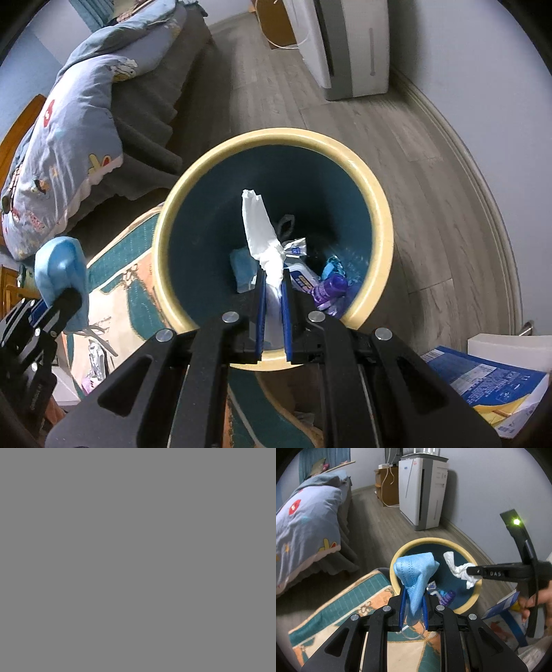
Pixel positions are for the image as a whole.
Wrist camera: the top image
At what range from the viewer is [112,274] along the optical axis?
0.280 meters

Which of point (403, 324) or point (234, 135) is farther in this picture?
point (234, 135)

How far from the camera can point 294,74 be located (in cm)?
71.1

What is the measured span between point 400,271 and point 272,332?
375 millimetres

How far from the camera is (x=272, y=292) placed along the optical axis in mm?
110

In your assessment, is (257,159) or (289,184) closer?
(257,159)

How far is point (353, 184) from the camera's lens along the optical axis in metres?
0.205

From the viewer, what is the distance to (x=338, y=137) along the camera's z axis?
532mm

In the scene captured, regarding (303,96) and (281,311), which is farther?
(303,96)

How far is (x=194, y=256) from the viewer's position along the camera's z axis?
27.7 cm

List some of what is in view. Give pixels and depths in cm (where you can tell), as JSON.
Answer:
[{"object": "purple packet", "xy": [331, 287], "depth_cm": 28.6}, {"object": "round bin", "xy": [273, 136], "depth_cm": 23.5}, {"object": "mask", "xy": [62, 261]}, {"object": "crumpled white tissue", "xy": [258, 227], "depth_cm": 16.0}, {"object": "blue printed bag", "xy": [483, 379]}]

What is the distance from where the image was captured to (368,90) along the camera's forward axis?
0.542 metres

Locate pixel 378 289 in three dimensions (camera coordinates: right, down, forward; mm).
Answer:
(82, 50, 145)

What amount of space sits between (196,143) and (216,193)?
0.522 m

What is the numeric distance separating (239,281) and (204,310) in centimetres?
11.1

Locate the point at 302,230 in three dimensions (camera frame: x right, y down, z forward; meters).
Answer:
(0.056, 0.009, 0.407)

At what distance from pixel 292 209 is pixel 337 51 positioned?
47.8 cm

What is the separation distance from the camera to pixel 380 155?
1.558 feet
